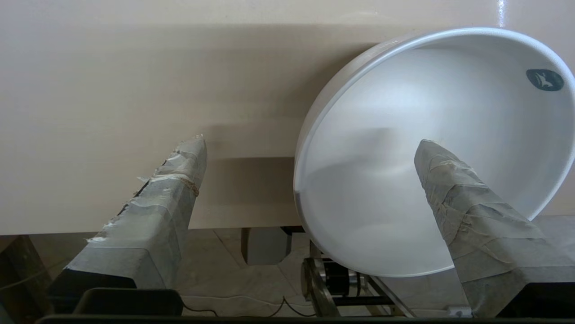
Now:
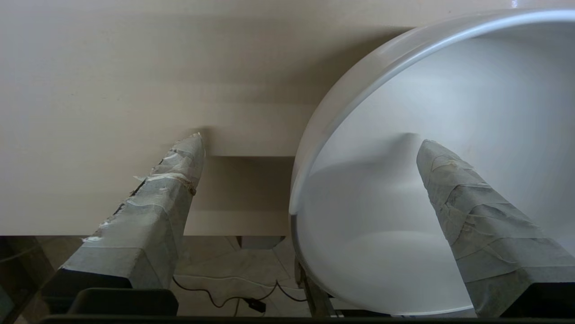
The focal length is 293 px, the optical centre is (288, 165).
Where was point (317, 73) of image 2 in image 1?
[311, 80]
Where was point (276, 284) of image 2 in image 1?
[283, 301]
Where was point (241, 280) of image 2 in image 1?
[247, 299]
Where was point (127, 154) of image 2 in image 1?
[153, 155]
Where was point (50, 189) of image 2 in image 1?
[88, 188]
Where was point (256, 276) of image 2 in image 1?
[262, 294]
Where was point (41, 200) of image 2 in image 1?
[79, 198]
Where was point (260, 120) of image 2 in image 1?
[266, 122]
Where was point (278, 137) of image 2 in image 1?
[281, 135]
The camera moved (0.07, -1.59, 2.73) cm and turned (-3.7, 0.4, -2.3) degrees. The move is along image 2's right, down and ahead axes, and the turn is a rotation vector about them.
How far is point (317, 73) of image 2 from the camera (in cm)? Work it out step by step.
Match in image 1: (311, 80)
Lens distortion: small
Without the rotation = (311, 80) rotated by (3.7, -0.4, 2.3) degrees = (313, 60)
Shift in y = 60 - 73 = -13 px
Pixels from centre = 60 - 165 = -105 px
Depth = (focal length · move down - pixels from centre · move ahead) / shift = (293 · (-1.59) - (-105) · 2.73) / (-13) = (-465.87 - (-286.65)) / (-13) = -179.22 / (-13) = 13.8 cm
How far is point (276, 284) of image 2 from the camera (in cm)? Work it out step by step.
Match in image 1: (283, 301)
Lens distortion: small
Without the rotation = (283, 301) rotated by (3.7, -0.4, 2.3) degrees = (276, 278)
Shift in y = 278 - 284 = -6 px, too small to triangulate
Depth ≈ 166.9 cm
